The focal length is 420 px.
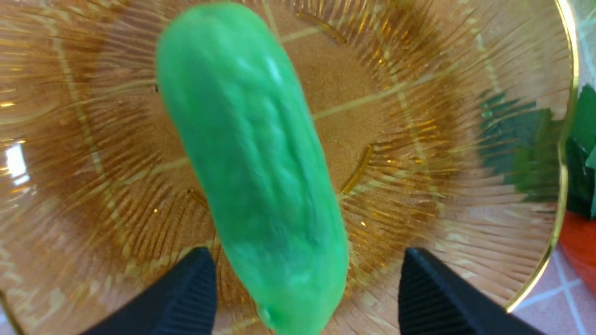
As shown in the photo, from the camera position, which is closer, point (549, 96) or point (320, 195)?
point (320, 195)

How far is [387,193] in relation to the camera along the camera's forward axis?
196 mm

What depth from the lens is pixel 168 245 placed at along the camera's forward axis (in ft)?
0.599

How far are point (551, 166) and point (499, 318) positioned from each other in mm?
117

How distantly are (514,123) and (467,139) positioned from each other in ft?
0.065

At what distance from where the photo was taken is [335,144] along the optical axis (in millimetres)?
191

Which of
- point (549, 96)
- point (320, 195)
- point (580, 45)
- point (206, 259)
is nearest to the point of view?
point (206, 259)

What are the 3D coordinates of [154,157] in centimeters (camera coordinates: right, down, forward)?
(-6.3, -0.7, 18.4)

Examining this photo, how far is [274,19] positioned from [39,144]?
0.112 metres

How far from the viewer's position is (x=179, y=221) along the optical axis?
184mm

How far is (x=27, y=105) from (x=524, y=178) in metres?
0.205

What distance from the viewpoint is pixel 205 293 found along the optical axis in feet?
0.343

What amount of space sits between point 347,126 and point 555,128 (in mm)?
85

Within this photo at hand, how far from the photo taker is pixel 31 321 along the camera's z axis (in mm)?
147

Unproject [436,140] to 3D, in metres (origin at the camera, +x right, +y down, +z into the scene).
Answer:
(0.063, -0.015, 0.194)

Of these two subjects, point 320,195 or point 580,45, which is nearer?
point 320,195

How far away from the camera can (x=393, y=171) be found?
195mm

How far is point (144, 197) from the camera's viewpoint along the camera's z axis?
183mm

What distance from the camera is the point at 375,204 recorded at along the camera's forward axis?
0.195 meters

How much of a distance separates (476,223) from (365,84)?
79 mm

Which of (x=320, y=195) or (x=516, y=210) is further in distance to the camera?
(x=516, y=210)

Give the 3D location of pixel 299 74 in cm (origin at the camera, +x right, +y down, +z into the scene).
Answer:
(0.0, -4.4, 18.9)

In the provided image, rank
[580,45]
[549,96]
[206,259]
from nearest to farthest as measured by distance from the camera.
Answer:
[206,259], [549,96], [580,45]
